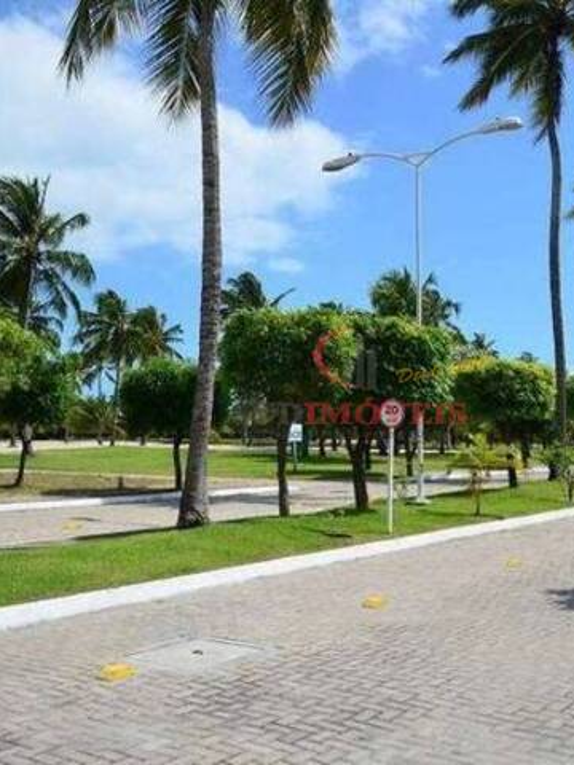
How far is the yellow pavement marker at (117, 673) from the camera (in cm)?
751.4
